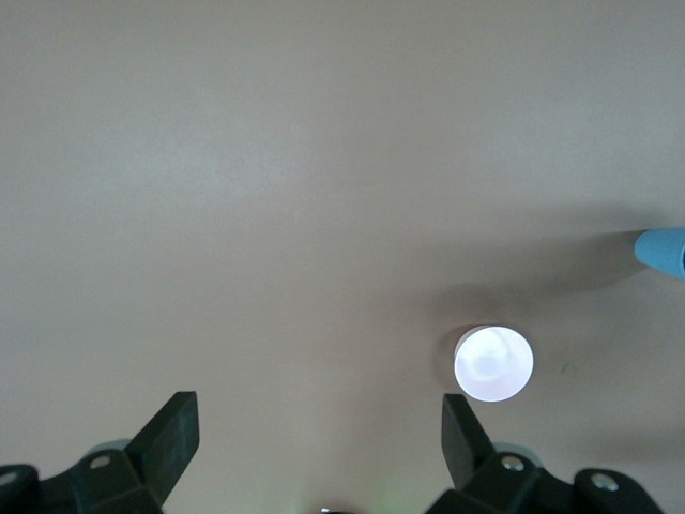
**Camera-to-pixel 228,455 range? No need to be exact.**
It's 69 cm away.

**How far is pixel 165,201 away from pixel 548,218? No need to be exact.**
About 58 cm apart.

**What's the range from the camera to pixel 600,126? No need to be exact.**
Roughly 61 cm from the viewpoint.

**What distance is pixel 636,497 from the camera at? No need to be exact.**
Around 9 cm.

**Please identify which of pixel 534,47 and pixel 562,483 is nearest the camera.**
Pixel 562,483, it seems.

